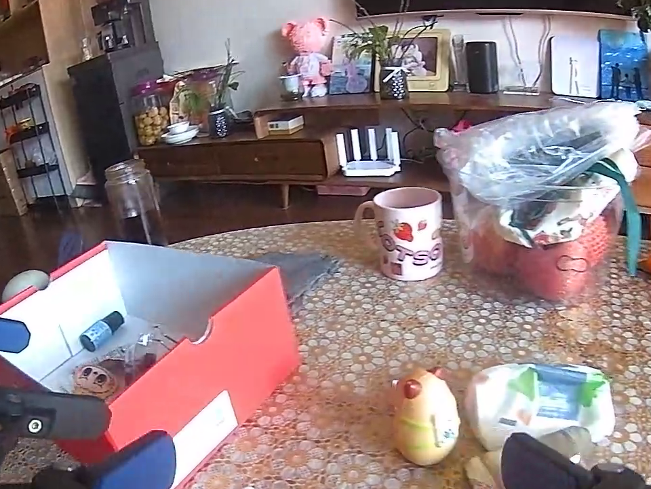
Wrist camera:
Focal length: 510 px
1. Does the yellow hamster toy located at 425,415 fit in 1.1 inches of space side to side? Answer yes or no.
No
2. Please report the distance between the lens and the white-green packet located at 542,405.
35.0 centimetres.
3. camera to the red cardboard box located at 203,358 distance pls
Looks like 37.2 centimetres.
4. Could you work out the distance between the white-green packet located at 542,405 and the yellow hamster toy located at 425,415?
It comes to 9.3 centimetres.
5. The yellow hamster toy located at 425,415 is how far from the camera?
The yellow hamster toy located at 425,415 sits about 33.4 centimetres away.
